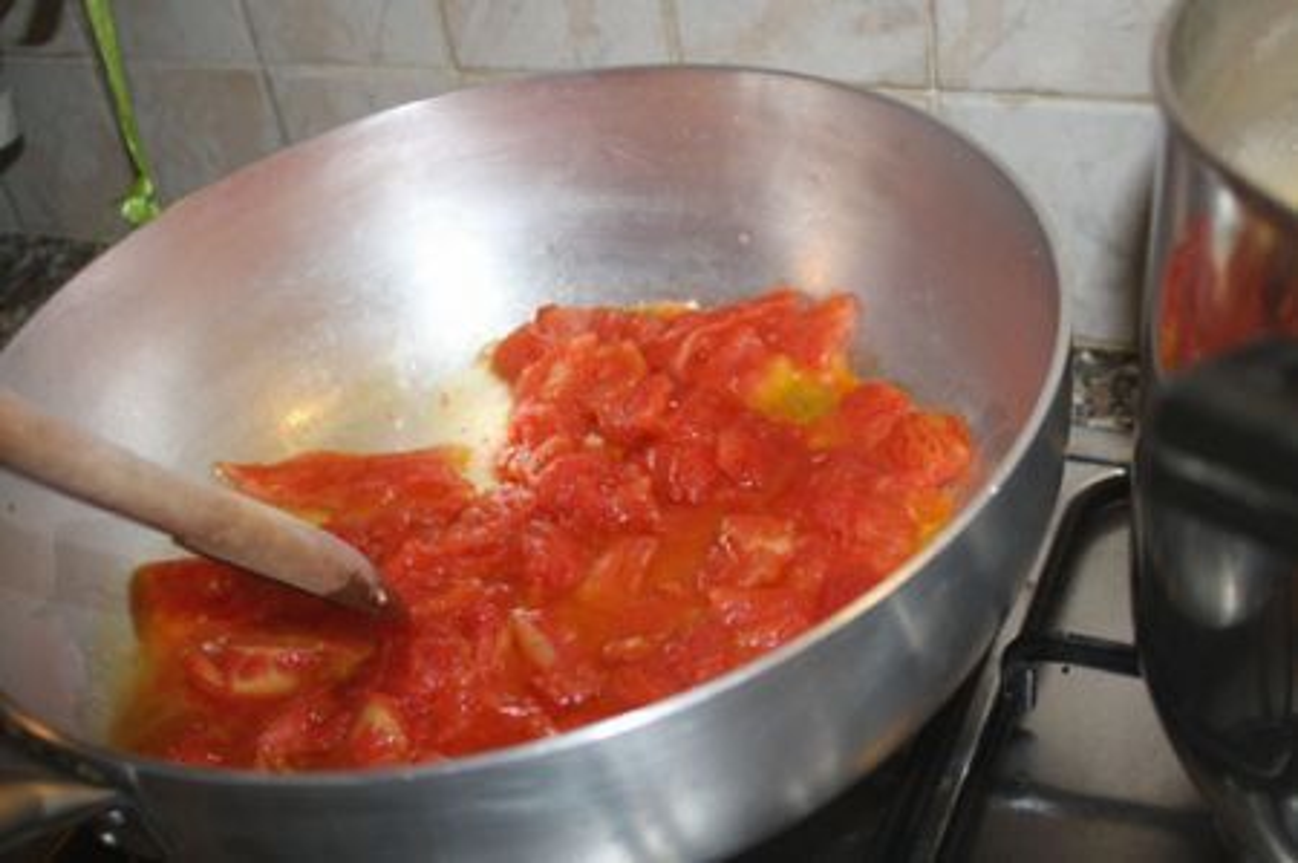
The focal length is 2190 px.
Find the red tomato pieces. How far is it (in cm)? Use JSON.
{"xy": [563, 549], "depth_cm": 54.7}
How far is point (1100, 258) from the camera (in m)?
0.597
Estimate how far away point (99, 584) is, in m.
0.559
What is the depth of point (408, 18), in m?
0.653
